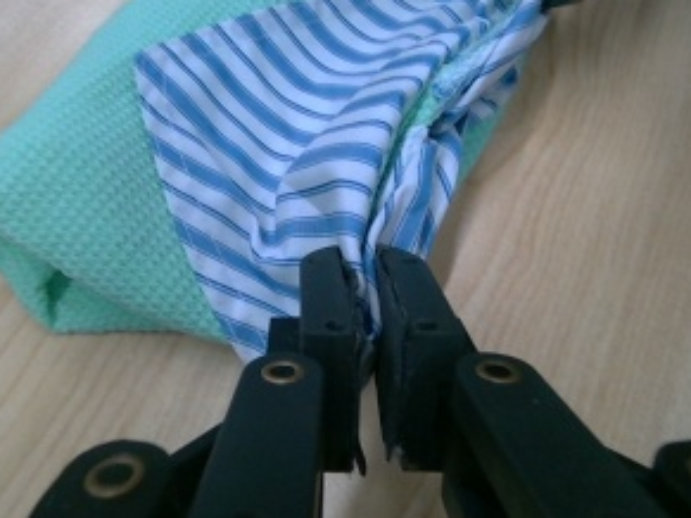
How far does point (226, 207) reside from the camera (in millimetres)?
119

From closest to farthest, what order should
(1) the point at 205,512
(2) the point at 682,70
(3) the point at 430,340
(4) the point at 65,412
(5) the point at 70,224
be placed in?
(1) the point at 205,512
(3) the point at 430,340
(5) the point at 70,224
(4) the point at 65,412
(2) the point at 682,70

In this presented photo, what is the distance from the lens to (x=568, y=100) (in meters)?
0.15

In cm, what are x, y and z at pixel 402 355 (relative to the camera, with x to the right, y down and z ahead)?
(0.8, 1.4, 7.6)

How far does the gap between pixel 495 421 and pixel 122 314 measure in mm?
104

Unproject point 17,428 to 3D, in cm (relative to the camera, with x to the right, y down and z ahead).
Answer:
(-8.4, 4.4, 12.5)

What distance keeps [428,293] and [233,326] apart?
1.82 inches

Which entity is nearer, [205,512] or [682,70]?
[205,512]

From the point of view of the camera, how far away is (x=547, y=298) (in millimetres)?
129

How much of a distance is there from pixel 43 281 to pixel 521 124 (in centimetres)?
13.8

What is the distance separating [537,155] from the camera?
0.14 m

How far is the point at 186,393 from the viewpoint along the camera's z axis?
126 mm

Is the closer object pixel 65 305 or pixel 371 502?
pixel 371 502

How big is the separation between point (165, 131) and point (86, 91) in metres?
0.02

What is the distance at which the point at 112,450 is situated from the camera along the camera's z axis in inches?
2.24

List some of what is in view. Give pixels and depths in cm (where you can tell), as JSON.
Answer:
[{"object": "striped fabric", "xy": [312, 131]}, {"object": "green waffle-weave cloth", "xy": [70, 155], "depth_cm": 10.8}]

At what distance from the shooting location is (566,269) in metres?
0.13

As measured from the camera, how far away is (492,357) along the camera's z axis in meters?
0.07
